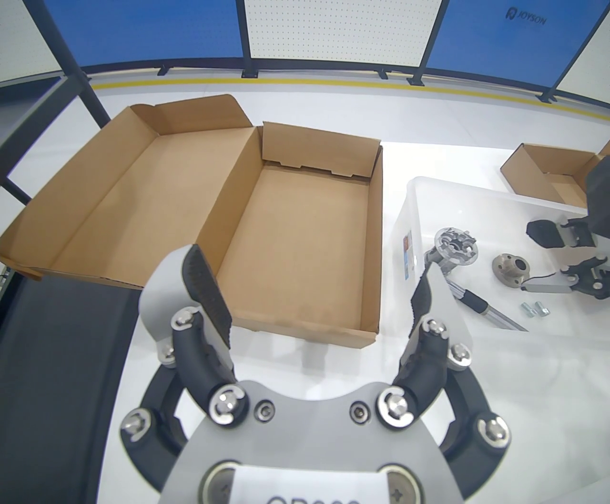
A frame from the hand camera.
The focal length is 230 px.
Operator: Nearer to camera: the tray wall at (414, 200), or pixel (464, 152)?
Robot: tray wall at (414, 200)
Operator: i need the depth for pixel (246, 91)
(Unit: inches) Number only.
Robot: 61.0
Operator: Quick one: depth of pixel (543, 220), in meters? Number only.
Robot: 0.300
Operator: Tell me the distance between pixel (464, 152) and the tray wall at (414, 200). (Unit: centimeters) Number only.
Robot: 33.0
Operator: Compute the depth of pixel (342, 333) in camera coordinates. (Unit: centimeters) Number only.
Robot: 22.4
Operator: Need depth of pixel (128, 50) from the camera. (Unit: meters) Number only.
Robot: 1.403
